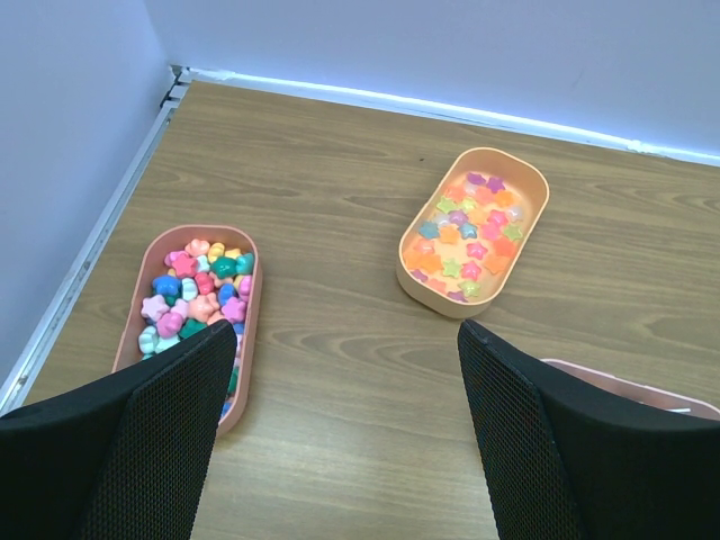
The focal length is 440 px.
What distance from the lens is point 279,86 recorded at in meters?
0.575

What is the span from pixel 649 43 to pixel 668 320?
290 millimetres

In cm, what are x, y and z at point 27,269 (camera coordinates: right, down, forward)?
(-31.9, -0.6, 41.4)

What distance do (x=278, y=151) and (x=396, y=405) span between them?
316mm

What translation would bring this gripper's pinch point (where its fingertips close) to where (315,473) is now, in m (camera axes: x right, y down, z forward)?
(-0.032, 0.142, 0.207)

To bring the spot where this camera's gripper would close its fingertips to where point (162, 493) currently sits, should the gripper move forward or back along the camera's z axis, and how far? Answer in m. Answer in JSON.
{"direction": "back", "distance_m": 0.052}

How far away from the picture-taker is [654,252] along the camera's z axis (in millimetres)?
473

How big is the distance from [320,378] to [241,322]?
0.086 metres

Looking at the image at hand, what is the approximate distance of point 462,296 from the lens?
43.1cm

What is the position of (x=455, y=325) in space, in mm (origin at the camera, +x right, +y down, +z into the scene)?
(88, 48, 422)

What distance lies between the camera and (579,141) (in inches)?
21.80

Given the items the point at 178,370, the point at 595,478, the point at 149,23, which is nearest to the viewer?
the point at 595,478

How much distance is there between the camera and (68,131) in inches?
17.31

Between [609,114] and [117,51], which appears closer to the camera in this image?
[117,51]

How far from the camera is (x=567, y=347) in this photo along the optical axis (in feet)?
1.368

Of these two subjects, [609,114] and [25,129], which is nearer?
[25,129]

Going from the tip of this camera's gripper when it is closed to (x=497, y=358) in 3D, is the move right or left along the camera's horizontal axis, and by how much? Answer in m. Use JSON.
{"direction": "right", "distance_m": 0.039}

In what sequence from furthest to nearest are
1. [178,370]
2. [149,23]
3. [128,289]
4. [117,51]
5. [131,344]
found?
[149,23]
[117,51]
[128,289]
[131,344]
[178,370]

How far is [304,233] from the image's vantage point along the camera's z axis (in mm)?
463

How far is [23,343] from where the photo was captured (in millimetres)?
419

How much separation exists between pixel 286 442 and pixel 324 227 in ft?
0.710

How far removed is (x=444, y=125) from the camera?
0.546m

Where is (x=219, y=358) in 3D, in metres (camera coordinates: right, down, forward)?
(-0.044, 0.025, 0.135)

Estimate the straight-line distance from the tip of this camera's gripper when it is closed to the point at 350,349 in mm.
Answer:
262

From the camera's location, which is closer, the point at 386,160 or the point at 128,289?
the point at 128,289

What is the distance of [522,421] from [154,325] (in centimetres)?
36.5

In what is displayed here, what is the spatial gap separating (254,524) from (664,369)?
39.0 cm
